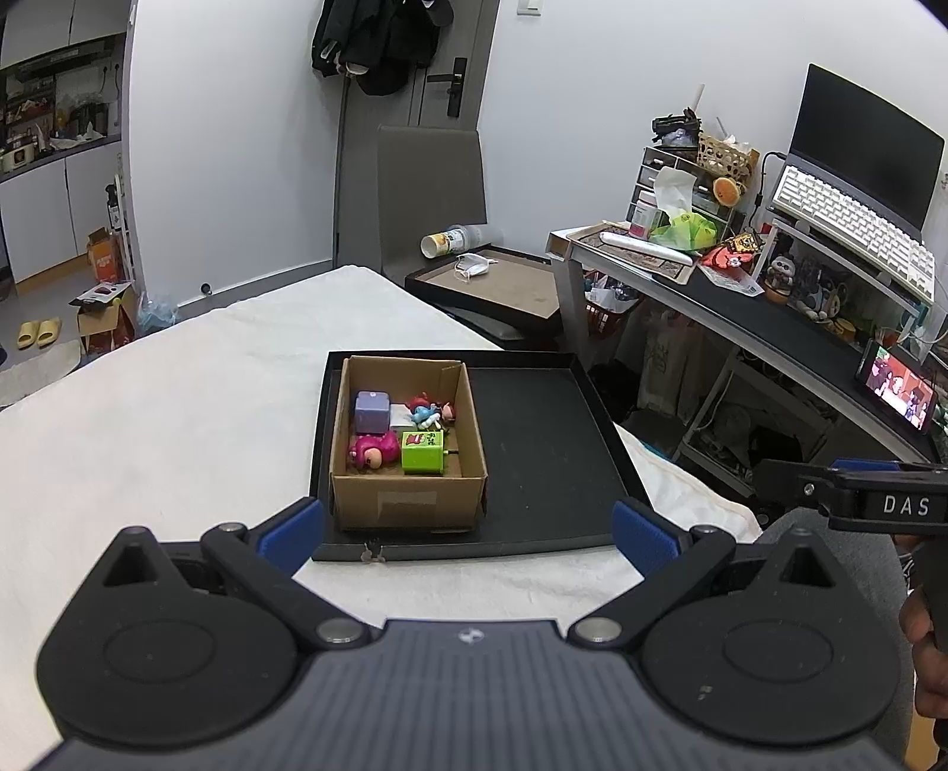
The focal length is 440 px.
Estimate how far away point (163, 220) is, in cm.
128.5
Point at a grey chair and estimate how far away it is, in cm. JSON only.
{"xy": [433, 196], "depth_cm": 115.0}
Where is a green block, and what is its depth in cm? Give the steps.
Location: (422, 451)
Edges: (401, 452), (447, 452)
Apparent size = 447 - 401 = 46 px
Actual size ≈ 5.4 cm
Depth = focal length * actual size / apparent size = 440 * 5.4 / 46 = 51.7 cm
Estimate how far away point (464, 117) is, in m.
1.223
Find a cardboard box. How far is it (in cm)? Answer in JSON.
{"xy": [409, 505], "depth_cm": 43.3}
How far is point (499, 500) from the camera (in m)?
0.538
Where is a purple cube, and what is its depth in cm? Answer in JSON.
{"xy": [374, 411], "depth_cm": 54.5}
